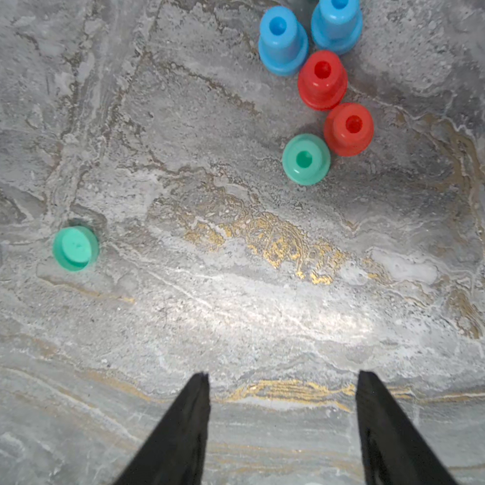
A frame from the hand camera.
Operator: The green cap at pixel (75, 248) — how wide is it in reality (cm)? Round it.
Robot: 3
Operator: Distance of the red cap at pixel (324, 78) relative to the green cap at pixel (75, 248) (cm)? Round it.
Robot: 18
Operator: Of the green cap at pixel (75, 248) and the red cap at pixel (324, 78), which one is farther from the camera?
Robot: green cap
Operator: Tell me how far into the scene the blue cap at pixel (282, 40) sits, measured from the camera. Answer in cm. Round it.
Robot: 15
